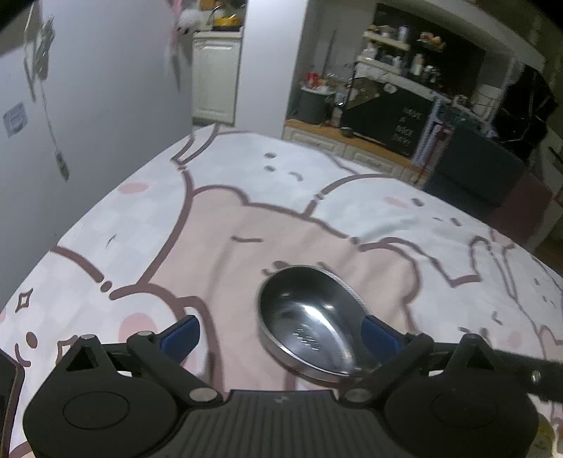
Input: How far back from the lens is the steel bowl at [310, 326]? Measure in meters.
Output: Approximately 0.23m.
Input: how far between the spot at pixel [65, 314] and the cartoon-print bedspread at [246, 218]
Measure in meters.
Output: Approximately 0.25m.
Input: Of the cartoon-print bedspread at [246, 218] and the spot at pixel [350, 105], which is a longer way from the camera?
Output: The spot at pixel [350, 105].
